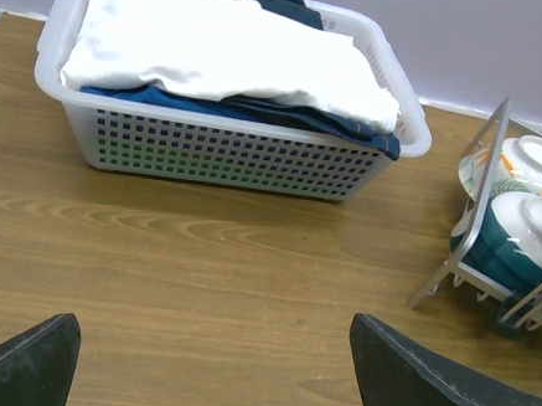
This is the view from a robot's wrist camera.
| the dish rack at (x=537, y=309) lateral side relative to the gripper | Right |
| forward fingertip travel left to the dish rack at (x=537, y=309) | 13.5 cm |
